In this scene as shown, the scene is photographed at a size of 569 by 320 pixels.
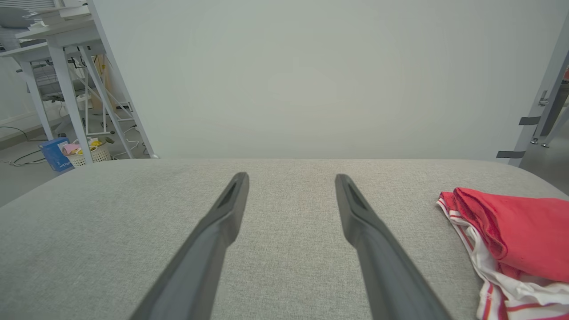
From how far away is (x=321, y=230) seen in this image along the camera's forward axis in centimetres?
27.7

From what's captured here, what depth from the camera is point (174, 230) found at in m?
0.300

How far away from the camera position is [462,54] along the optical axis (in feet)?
1.561

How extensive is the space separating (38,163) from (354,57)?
2502 mm

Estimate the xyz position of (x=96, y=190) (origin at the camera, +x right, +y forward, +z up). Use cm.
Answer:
(-37.4, 42.5, -6.2)

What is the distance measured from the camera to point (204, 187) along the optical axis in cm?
39.1

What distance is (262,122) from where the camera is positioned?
68.3 centimetres

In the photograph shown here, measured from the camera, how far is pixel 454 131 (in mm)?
559

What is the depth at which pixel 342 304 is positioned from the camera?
199 millimetres

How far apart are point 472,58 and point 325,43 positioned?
334mm

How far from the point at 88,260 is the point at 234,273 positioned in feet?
0.662

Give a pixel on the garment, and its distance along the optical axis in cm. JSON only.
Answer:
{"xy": [520, 231], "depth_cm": 20.8}

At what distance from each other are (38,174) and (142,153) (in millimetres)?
766

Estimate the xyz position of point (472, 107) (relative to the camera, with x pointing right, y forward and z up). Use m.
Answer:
(0.461, 0.522, 0.127)

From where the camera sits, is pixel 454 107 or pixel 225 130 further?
pixel 225 130

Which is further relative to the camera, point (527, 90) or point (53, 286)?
point (527, 90)

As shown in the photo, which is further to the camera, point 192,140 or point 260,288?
point 192,140

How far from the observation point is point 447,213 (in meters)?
0.278
